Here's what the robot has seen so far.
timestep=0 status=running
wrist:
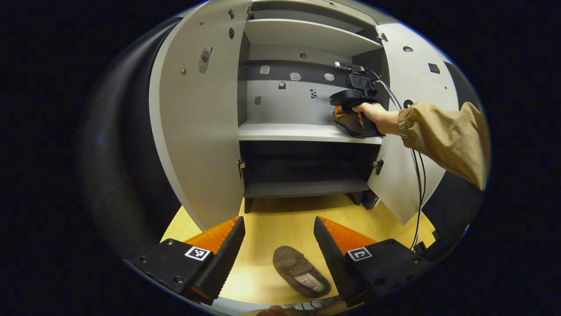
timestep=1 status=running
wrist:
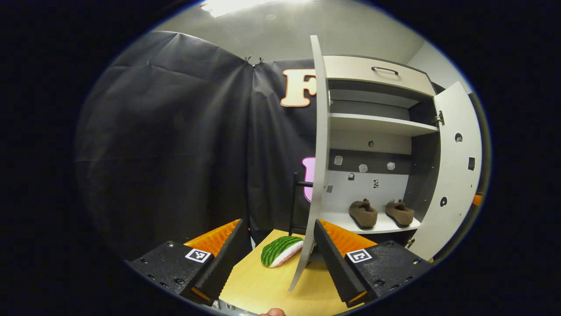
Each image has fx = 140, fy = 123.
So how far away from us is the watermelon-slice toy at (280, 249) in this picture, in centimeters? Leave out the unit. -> 50.6
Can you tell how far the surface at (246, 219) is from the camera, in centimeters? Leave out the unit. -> 75.9
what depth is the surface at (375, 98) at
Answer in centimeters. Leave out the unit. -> 47.6
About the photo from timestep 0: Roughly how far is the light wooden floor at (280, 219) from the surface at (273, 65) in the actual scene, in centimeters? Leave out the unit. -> 68.2
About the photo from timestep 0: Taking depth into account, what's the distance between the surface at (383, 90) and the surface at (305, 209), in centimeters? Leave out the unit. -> 57.4
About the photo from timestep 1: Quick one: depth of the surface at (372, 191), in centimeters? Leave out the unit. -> 58.1
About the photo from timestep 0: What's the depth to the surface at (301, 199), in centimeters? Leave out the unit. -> 55.0
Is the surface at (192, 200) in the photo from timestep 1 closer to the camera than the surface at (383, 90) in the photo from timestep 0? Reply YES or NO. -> NO
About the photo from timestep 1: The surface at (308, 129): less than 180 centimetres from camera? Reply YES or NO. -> YES
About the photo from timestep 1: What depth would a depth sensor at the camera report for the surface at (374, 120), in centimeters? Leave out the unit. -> 36.6
